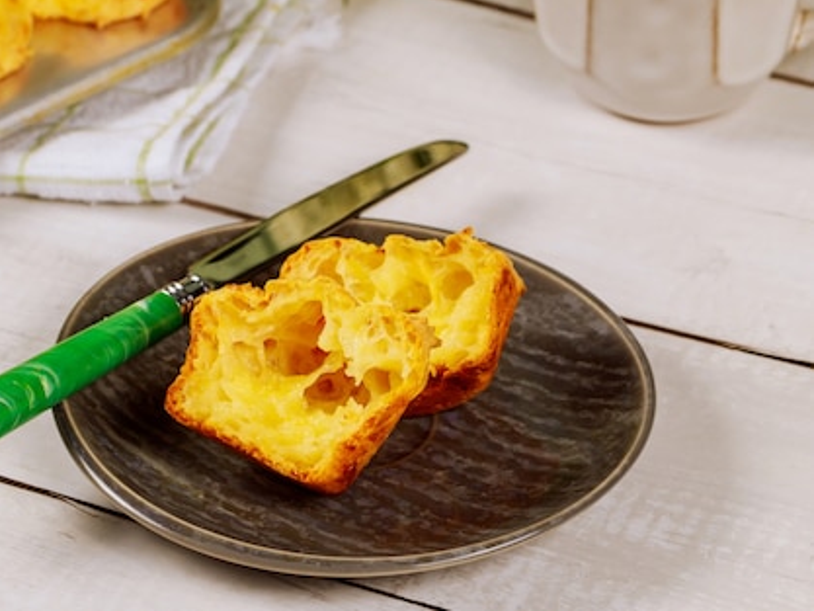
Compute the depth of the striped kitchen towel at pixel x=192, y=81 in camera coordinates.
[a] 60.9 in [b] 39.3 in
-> b
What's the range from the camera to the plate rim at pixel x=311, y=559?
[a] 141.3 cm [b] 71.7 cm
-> b
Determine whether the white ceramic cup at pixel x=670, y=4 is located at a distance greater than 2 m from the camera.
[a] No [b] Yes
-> a
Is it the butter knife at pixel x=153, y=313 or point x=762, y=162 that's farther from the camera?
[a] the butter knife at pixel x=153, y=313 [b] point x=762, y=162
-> b
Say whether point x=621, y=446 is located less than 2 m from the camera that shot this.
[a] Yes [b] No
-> a
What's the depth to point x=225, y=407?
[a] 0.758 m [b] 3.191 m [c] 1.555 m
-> a
